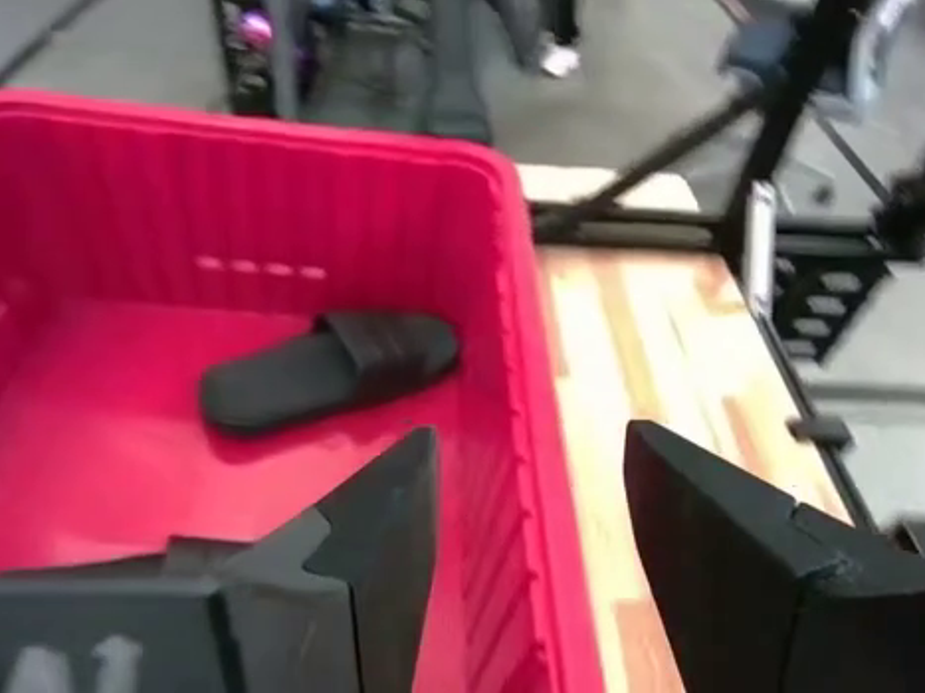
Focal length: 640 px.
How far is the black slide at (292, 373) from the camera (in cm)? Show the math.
Physical size ~ 23.1 cm
Endpoints: (200, 396), (454, 333)
Size in pixels = sqrt((454 - 200)**2 + (396 - 333)**2) = 262 px
Depth = focal length * physical size / size in pixels = 640 * 23.1 / 262 = 56.4 cm
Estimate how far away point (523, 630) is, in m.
0.310
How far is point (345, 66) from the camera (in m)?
2.276
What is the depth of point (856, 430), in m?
1.892
